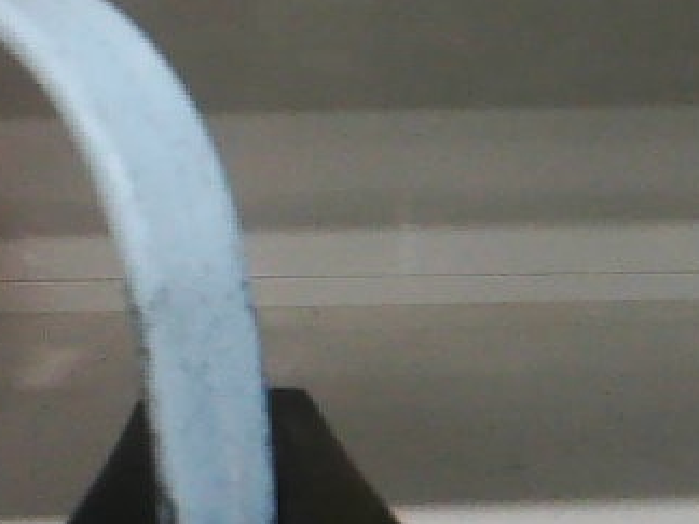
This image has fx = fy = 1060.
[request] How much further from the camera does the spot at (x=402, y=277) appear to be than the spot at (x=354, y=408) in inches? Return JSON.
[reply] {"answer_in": 4.7}
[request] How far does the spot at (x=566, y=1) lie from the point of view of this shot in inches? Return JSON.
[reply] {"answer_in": 24.3}
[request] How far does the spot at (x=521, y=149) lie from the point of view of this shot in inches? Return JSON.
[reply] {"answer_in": 25.7}
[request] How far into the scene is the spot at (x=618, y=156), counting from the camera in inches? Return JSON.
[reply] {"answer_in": 26.1}
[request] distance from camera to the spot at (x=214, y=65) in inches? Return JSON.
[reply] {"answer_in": 23.8}
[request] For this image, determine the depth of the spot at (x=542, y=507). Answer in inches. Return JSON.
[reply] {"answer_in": 19.4}
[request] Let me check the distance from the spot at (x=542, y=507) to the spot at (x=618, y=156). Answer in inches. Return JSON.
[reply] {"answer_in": 9.9}
